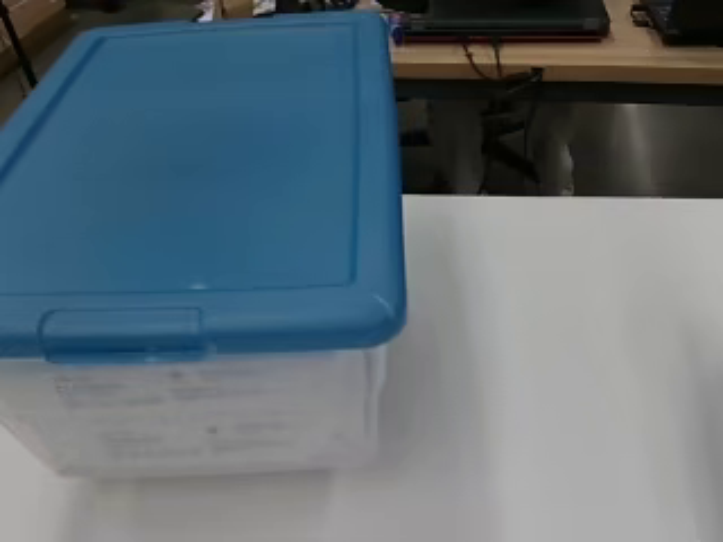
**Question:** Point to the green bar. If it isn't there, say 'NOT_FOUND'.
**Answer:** NOT_FOUND

**Question:** Estimate how far from the lens the lid at pixel x=193, y=170 is. If it isn't there, say 'NOT_FOUND'.
**Answer:** Approx. 46 centimetres.

**Question:** Give me the depth of the surface at x=410, y=446.
**Answer:** Approx. 54 centimetres.

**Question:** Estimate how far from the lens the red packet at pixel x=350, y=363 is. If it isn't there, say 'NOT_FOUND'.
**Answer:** NOT_FOUND

